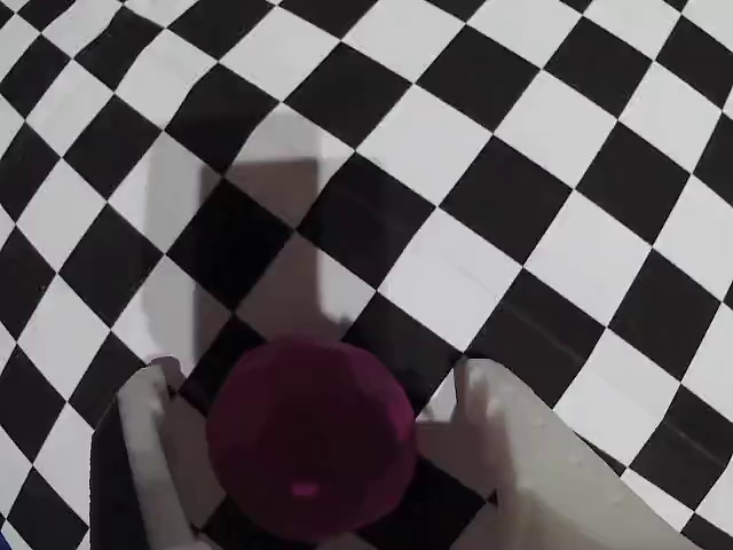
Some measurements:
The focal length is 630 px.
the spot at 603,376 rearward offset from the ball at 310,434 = 28 mm
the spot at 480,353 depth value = 116 mm
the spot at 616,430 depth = 112 mm
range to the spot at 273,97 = 128 mm
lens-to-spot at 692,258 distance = 119 mm
